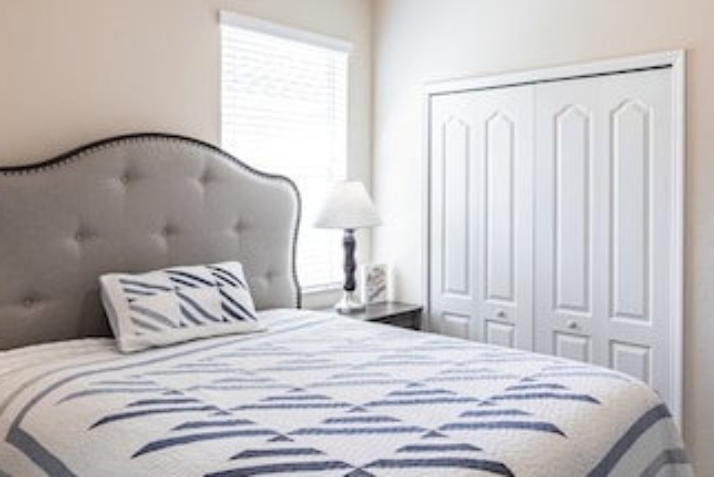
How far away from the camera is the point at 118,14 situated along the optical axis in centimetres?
298

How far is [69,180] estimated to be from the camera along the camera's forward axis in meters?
2.78

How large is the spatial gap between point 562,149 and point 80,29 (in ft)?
7.72

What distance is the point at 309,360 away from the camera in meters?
2.40

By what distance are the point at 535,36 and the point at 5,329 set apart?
2785mm

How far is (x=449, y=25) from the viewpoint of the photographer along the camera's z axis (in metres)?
3.67

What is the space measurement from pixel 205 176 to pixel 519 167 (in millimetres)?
1661

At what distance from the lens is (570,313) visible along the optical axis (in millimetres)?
3222

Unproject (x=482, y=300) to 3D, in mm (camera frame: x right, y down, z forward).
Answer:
(748, 351, 3636)

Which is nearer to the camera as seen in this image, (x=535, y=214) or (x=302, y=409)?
(x=302, y=409)

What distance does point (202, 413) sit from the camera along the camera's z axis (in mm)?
1837

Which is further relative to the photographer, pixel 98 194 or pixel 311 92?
pixel 311 92

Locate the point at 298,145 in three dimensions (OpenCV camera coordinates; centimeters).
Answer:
(-33, -57, 378)

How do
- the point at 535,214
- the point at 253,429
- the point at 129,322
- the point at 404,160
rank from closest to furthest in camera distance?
the point at 253,429
the point at 129,322
the point at 535,214
the point at 404,160

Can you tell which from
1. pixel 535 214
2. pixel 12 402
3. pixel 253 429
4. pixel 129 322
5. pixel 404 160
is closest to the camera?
pixel 253 429

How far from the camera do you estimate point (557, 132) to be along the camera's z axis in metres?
3.19

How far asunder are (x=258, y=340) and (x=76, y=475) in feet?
3.49

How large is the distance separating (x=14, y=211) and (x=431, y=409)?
1831 millimetres

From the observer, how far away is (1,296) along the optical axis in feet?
8.57

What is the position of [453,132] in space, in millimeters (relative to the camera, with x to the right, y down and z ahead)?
(598, -650, 3706)

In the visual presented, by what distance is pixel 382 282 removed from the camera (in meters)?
3.95

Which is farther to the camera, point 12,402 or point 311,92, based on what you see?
point 311,92

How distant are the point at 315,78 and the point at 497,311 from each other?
1.78m
